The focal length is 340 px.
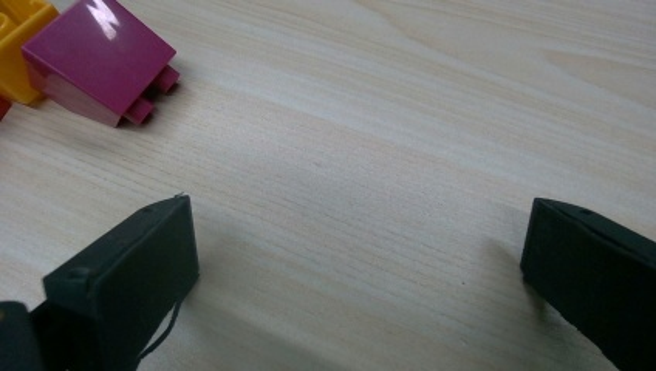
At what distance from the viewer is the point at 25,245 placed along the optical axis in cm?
10.1

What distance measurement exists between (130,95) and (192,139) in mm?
23

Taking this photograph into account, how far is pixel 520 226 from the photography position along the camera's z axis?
0.105m

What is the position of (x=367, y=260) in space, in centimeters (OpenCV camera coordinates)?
(1.2, 2.2, 10.0)

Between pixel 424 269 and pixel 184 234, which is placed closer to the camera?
pixel 184 234

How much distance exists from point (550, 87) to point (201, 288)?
14.5 cm

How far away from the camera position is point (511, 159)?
0.116 m

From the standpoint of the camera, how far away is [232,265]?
0.325 ft

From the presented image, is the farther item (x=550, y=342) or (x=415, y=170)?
(x=415, y=170)

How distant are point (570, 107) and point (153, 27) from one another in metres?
0.173

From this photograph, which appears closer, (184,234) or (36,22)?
(184,234)

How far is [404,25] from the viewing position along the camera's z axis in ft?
0.475

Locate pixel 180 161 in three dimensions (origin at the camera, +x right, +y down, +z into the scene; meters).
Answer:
(-0.050, -0.008, 0.114)

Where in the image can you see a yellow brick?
(20,37)

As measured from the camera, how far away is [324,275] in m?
0.098

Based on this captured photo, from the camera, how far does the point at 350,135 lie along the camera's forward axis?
0.393 ft

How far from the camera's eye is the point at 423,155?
0.382 feet

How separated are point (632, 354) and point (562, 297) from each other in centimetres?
1.6
